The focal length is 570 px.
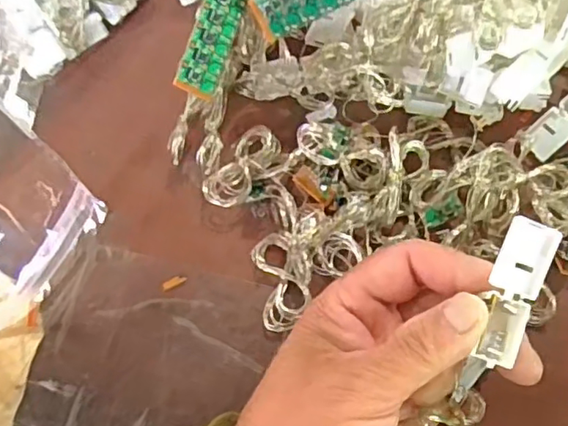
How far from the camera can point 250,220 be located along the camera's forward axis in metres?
0.308

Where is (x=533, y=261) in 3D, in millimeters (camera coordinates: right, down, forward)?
(94, 18, 201)

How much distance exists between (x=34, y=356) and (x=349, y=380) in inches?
7.14

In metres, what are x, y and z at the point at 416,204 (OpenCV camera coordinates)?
(0.070, -0.004, 0.293)

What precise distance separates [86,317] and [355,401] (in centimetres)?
16.8

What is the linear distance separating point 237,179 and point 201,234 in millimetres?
35

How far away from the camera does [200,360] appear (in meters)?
0.285

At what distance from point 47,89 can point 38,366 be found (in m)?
0.156

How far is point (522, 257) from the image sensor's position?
0.659 ft

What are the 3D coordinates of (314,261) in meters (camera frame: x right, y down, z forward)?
(0.016, 0.025, 0.290)

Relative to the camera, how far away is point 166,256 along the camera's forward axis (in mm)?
309

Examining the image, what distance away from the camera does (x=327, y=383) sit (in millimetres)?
195

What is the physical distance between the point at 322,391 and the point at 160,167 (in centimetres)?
18.3

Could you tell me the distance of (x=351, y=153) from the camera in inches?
11.46

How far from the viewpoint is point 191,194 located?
0.323m

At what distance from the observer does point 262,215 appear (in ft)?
1.002

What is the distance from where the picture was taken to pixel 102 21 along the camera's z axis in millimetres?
360

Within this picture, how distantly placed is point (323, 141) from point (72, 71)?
0.161 metres
